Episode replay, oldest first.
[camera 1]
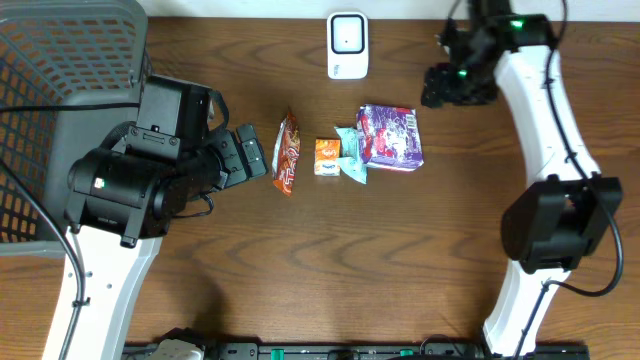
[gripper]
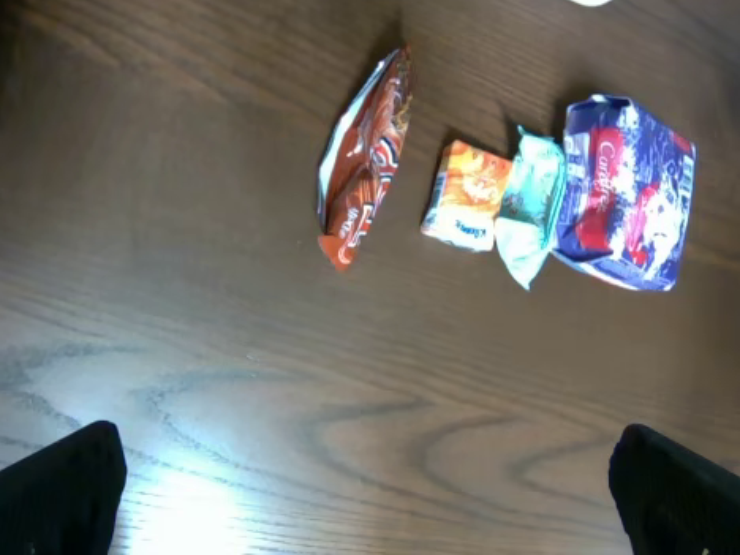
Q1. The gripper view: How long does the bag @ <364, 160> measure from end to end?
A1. About 16.5 cm

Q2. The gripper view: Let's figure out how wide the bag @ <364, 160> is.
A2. About 5.5 cm

